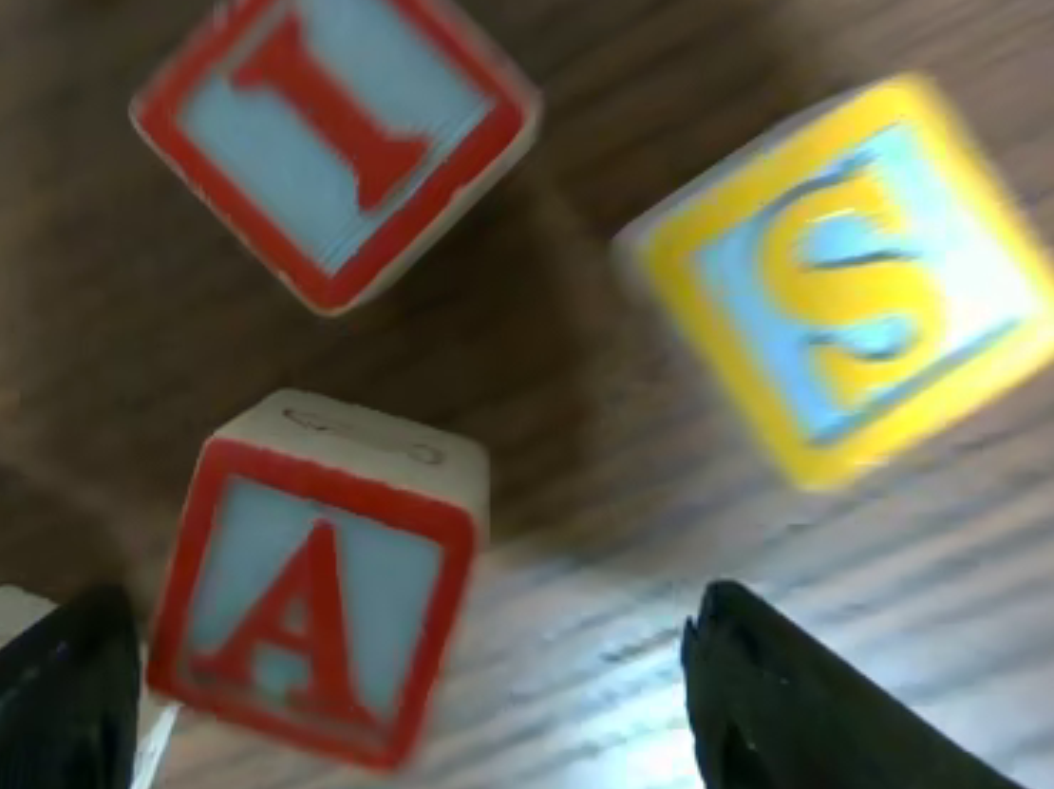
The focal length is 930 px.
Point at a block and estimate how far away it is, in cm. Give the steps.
Position in the image: (337, 109)
Edge pixels: (225, 222), (447, 1)
Size in the image = √((447 - 225)² + (222 - 1)²) = 313 px
Physical size ≈ 3.0 cm
Distance from the camera = focal length × physical size / size in the image = 930 × 3.0 / 313 = 8.9 cm
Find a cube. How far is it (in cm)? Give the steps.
Position in the image: (331, 525)
Edge pixels: (180, 532), (453, 614)
Size in the image = √((453 - 180)² + (614 - 532)²) = 285 px
Physical size ≈ 2.9 cm
Distance from the camera = focal length × physical size / size in the image = 930 × 2.9 / 285 = 9.5 cm
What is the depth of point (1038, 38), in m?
0.111
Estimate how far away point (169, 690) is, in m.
0.095
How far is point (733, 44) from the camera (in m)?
0.115
